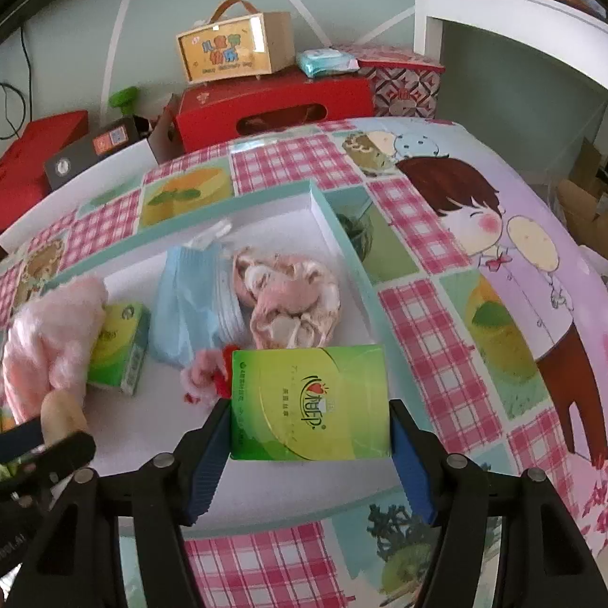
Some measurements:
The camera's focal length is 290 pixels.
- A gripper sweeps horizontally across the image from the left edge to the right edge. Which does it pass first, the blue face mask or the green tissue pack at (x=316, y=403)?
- the blue face mask
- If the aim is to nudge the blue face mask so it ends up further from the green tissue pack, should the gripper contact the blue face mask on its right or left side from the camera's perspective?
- right
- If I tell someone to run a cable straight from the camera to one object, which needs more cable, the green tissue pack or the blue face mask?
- the blue face mask
